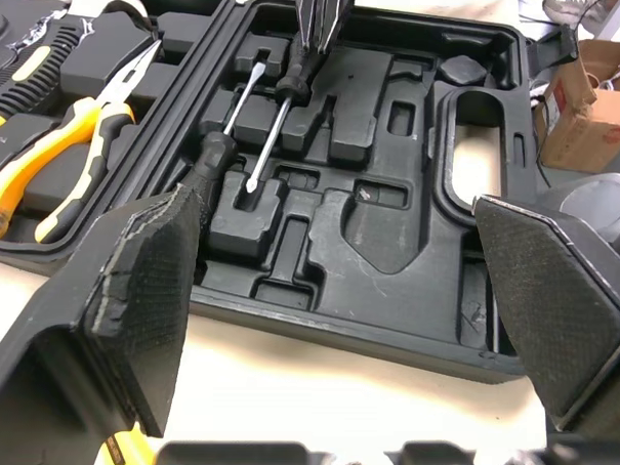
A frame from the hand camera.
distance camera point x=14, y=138 204 millimeters.
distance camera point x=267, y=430 164 millimeters.
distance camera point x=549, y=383 73 millimeters.
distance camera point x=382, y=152 227 millimeters.
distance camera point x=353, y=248 183 millimeters.
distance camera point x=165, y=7 291 millimeters.
